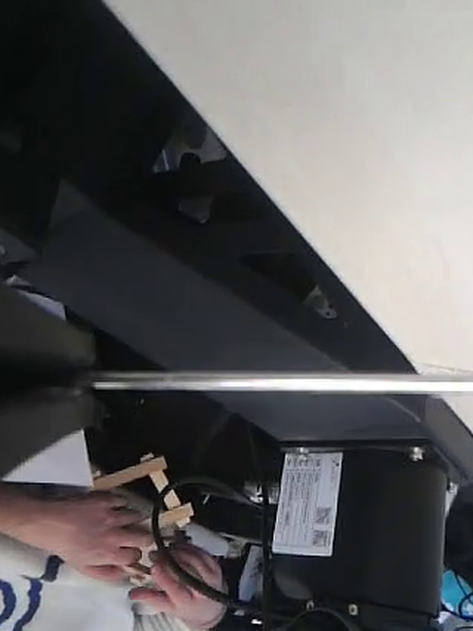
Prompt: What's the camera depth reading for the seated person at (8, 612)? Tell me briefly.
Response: Around 98.0 cm.

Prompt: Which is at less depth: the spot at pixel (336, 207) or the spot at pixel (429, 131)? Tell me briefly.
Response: the spot at pixel (429, 131)

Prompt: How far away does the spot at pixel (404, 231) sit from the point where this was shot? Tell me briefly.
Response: Around 25.2 cm.

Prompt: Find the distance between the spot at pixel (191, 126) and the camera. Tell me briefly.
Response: That's 21.9 cm.

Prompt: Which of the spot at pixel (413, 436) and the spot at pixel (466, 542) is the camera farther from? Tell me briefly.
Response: The spot at pixel (466, 542) is deeper.

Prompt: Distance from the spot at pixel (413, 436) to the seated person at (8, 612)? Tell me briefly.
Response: Around 79.6 cm.

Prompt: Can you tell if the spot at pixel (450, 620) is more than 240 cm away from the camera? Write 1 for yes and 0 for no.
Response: 0

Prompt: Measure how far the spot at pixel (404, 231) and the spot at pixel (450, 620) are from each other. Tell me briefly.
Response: roughly 134.4 cm

